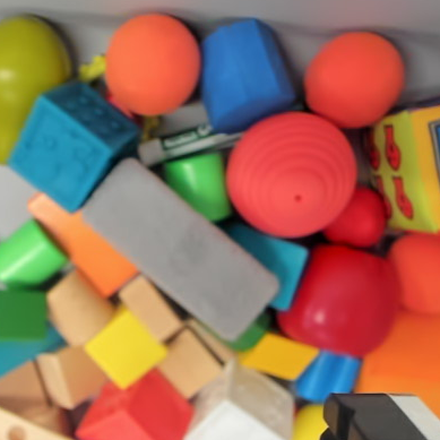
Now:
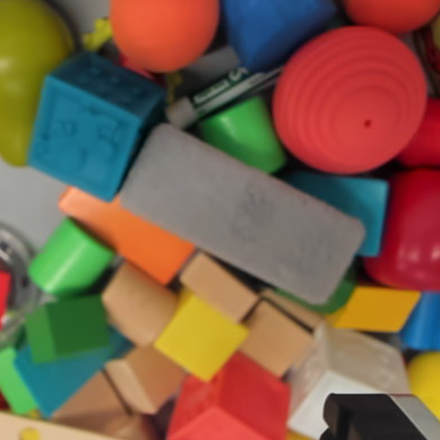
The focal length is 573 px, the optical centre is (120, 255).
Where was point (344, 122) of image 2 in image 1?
[279, 193]
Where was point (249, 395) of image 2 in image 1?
[156, 408]
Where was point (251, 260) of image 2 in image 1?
[180, 291]
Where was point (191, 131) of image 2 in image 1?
[155, 170]
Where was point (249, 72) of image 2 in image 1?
[215, 131]
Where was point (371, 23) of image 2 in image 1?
[323, 114]
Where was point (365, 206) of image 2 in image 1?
[285, 266]
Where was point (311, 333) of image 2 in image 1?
[222, 365]
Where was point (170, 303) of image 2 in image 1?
[106, 313]
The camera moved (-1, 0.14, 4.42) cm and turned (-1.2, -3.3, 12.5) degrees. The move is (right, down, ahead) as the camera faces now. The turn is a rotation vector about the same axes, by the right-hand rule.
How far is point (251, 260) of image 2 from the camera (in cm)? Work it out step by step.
Same point in image 1: (180, 291)
Lens distortion: small
With the camera's turn undone = (180, 291) rotated by (1.2, 3.3, -12.5) degrees = (218, 262)
Parallax in x = 218 - 251 = -33 px
Pixels from centre = 218 - 120 = 98 px
Depth = (focal length · move right - pixels from centre · move ahead) / parallax = (573 · (-1) - 98 · 4.42) / (-33) = (-573 - 433.16) / (-33) = -1006.16 / (-33) = 30.5 cm
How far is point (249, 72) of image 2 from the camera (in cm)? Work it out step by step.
Same point in image 1: (215, 131)
Lens distortion: small
With the camera's turn undone = (215, 131) rotated by (1.2, 3.3, -12.5) degrees = (219, 96)
Parallax in x = 219 - 249 = -30 px
Pixels from centre = 219 - 120 = 99 px
Depth = (focal length · move right - pixels from centre · move ahead) / parallax = (573 · (-1) - 99 · 4.42) / (-30) = (-573 - 437.58) / (-30) = -1010.58 / (-30) = 33.7 cm
